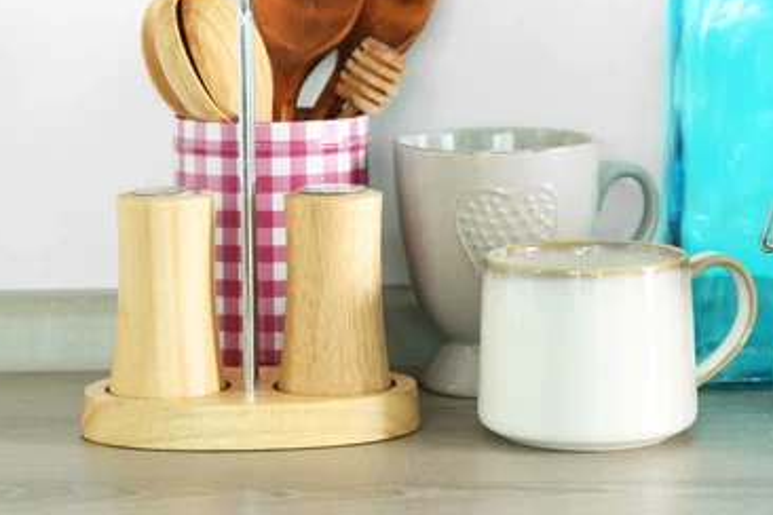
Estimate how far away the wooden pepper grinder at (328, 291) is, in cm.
83.9
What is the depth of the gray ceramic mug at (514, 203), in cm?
90.2
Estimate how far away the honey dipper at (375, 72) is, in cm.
95.3
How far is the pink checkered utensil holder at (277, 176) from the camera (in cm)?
90.4
